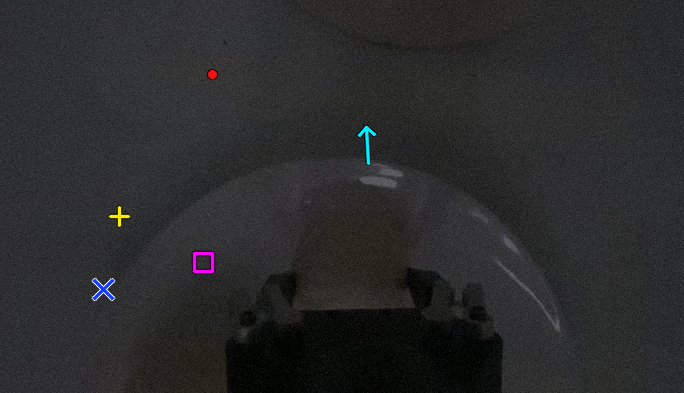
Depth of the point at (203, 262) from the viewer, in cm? 18.1 cm.
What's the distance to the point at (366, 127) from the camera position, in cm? 18.9 cm.
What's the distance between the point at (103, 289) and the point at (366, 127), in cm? 16.1 cm.
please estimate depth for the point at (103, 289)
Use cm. 18.0 cm.
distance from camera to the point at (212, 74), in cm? 19.6 cm.
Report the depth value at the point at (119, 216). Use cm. 18.6 cm.
